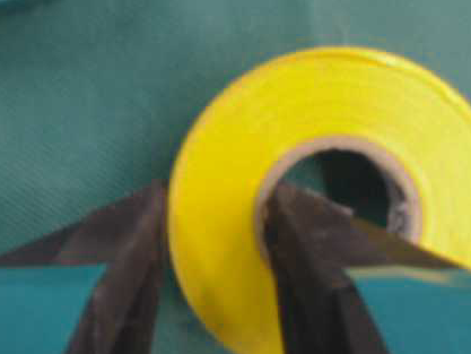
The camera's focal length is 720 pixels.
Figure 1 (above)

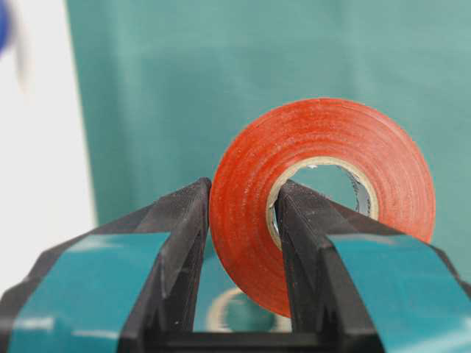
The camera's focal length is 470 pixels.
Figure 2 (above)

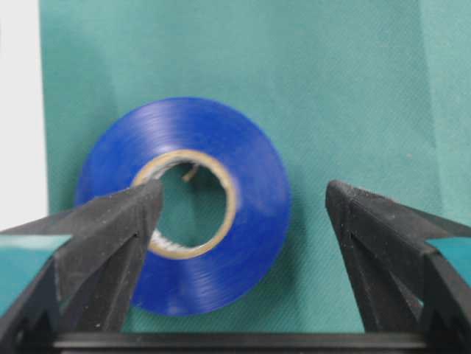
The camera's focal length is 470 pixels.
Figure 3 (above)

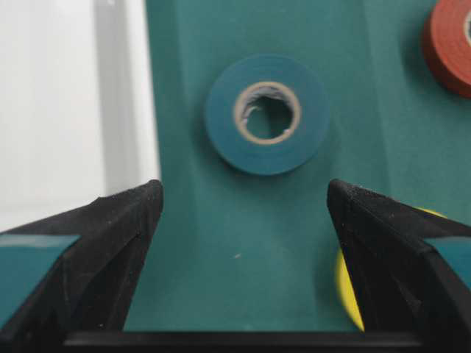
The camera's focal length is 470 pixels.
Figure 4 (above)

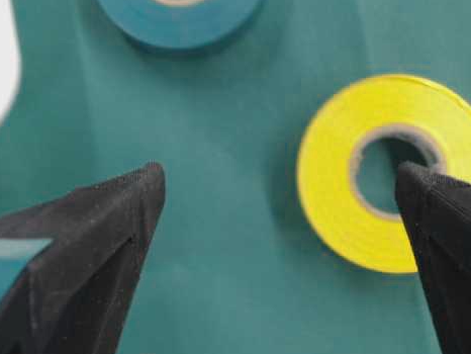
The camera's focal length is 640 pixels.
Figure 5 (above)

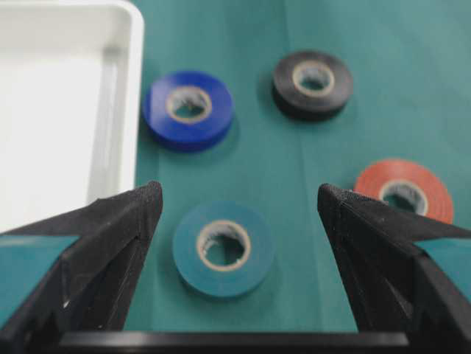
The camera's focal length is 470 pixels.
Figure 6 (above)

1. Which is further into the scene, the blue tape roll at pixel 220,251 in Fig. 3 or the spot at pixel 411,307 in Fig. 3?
blue tape roll at pixel 220,251 in Fig. 3
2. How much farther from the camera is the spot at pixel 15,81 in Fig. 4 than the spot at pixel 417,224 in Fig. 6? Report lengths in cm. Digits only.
18.3
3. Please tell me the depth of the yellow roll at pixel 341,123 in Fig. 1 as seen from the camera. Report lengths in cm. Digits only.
14.1
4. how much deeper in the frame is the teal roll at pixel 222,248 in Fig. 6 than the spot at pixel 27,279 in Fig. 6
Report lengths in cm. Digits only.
25.4
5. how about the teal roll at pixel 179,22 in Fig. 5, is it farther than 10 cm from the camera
yes
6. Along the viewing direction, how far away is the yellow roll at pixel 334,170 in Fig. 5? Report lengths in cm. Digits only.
23.8
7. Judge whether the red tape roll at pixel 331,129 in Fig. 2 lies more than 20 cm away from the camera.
no
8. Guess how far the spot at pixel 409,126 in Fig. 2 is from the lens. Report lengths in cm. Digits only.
24.1
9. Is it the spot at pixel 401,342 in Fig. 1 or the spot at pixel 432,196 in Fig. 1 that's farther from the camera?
spot at pixel 432,196 in Fig. 1
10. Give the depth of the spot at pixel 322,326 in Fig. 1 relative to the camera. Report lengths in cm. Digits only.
9.6
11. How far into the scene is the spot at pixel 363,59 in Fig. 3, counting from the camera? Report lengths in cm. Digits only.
18.0
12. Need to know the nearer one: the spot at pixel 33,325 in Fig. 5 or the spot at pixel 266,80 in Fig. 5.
spot at pixel 33,325 in Fig. 5
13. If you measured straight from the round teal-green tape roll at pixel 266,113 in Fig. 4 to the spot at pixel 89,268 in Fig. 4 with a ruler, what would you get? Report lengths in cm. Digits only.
19.6
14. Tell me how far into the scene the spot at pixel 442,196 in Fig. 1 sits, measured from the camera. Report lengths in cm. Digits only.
14.2
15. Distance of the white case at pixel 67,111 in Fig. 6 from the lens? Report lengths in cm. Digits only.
39.9
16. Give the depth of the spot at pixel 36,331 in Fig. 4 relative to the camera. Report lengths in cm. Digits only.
8.7
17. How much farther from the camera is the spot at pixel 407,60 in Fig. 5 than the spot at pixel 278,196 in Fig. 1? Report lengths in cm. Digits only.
11.8
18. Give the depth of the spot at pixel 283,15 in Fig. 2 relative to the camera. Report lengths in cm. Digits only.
24.1
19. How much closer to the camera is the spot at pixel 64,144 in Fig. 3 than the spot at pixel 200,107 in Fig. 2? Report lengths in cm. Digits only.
6.0
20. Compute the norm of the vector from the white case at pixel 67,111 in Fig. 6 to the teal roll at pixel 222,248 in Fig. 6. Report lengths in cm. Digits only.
18.0
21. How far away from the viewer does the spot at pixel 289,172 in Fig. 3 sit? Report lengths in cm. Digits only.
17.7
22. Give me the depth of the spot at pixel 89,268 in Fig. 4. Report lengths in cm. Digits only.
10.4
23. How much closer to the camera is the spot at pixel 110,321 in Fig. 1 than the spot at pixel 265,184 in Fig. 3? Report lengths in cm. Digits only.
5.7
